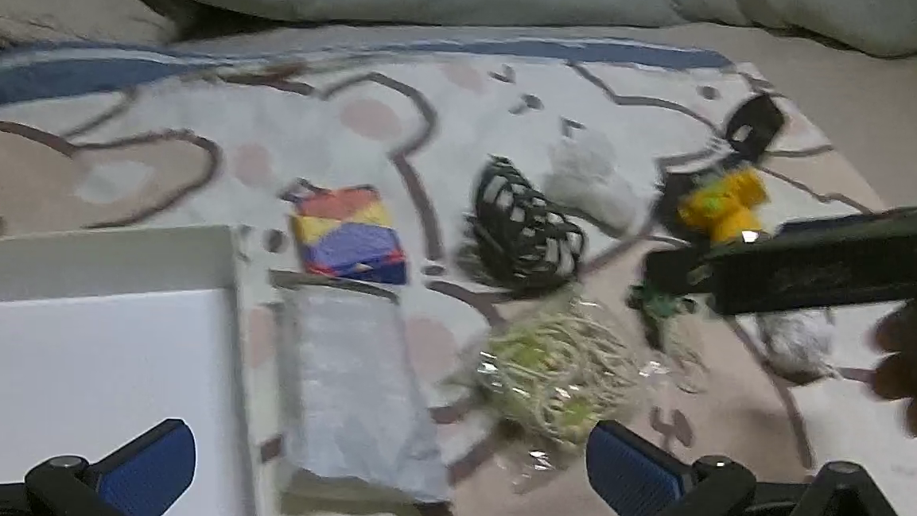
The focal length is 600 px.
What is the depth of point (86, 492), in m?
0.082
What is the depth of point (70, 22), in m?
0.506
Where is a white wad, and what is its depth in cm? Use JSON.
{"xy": [590, 176], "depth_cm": 41.7}
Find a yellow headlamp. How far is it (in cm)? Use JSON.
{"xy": [722, 203], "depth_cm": 38.6}
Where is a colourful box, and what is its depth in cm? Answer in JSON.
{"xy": [348, 234], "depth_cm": 38.3}
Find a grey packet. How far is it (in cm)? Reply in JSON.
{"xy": [352, 389], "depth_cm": 29.1}
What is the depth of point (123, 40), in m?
0.547
